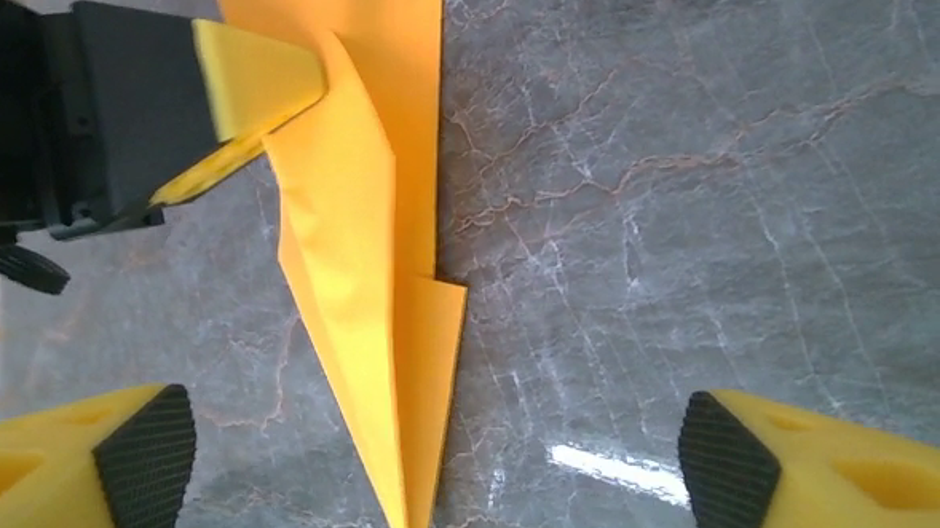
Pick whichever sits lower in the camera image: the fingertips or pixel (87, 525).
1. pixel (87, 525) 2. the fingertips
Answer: 1
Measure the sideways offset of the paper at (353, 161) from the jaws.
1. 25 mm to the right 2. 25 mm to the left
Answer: 2
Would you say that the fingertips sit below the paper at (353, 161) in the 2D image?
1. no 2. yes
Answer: 2
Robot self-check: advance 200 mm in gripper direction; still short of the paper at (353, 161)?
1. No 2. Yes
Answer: 1
